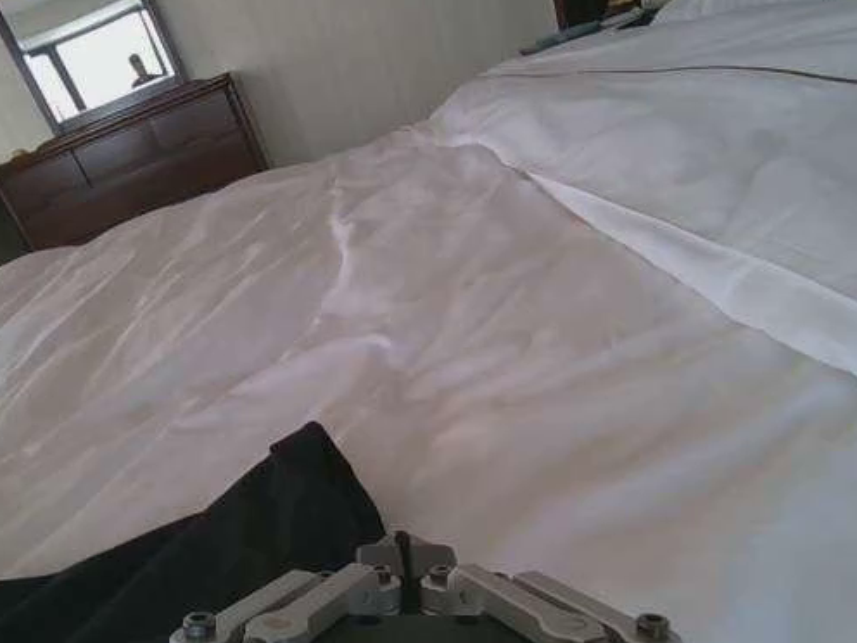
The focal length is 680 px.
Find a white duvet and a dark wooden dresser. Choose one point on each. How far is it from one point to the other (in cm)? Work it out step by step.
White duvet: pixel (558, 408), depth ≈ 37.2 cm
Dark wooden dresser: pixel (182, 144), depth ≈ 288.4 cm
Offset in the image plane ≈ 142.6 cm
Depth offset = 288.4 - 37.2 = 251.2 cm
Straight-line distance = √(offset in the image plane² + depth offset²) = √(142.6² + 251.2²) = 288.9 cm
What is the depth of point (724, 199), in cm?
43.5
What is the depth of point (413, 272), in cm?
62.8
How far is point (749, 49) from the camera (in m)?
0.638
